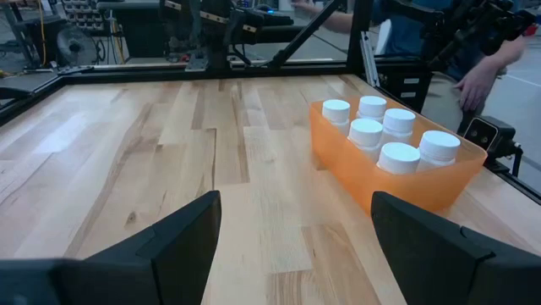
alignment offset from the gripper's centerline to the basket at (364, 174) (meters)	right: 0.085 and down: 0.060
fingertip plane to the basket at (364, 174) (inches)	6.5
